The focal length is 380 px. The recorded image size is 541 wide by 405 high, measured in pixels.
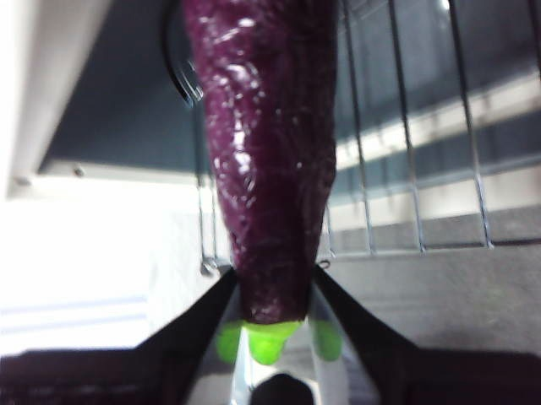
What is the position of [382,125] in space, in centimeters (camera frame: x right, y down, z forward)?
(6.7, -4.9, 24.3)

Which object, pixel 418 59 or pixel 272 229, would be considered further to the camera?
pixel 418 59

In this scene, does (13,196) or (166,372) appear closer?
(166,372)

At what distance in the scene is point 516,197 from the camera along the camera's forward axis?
18.2cm

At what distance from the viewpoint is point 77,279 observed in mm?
1083

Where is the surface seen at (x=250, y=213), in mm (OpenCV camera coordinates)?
(-7, 3, 100)

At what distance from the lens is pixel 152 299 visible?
0.58 m

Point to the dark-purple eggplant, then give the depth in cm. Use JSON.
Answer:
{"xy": [266, 169], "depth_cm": 9.4}

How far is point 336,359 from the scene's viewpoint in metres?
0.09

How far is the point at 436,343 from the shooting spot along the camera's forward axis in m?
0.21

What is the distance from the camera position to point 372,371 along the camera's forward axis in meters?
0.07

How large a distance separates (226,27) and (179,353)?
6.5cm

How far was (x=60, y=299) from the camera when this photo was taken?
41.44 inches

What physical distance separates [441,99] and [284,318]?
15.8 centimetres

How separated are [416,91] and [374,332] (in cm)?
17.3

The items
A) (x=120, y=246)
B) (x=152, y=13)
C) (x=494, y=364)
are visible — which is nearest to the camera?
(x=494, y=364)

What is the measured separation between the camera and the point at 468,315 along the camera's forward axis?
19.7cm

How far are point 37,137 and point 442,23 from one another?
0.20m
